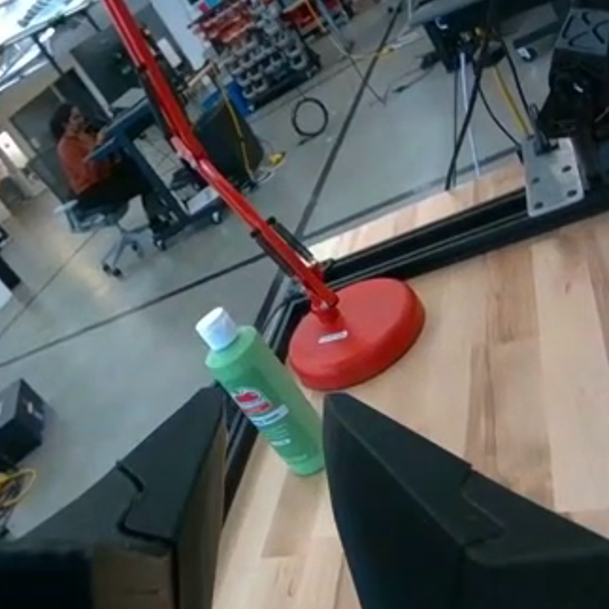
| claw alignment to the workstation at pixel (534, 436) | 208 mm right, then 171 mm down. |
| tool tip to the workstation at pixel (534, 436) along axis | 269 mm. |
